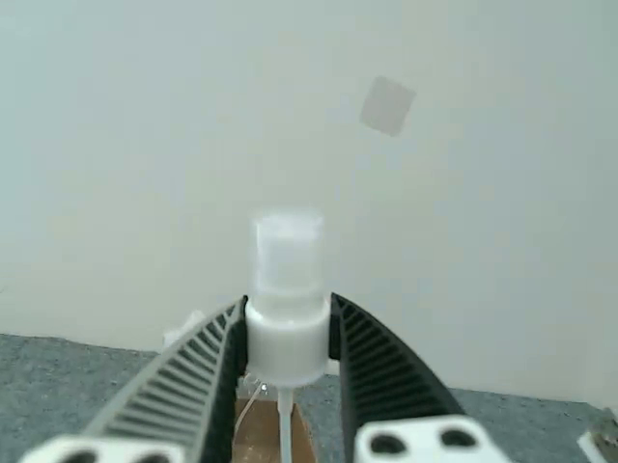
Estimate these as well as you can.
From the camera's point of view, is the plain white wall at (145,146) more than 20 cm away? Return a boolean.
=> true
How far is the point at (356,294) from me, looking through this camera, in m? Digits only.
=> 0.612
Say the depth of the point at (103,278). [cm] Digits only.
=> 52.4
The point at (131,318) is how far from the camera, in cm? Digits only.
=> 54.6
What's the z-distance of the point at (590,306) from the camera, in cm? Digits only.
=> 72.1
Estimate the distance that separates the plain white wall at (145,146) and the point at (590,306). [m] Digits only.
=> 0.724
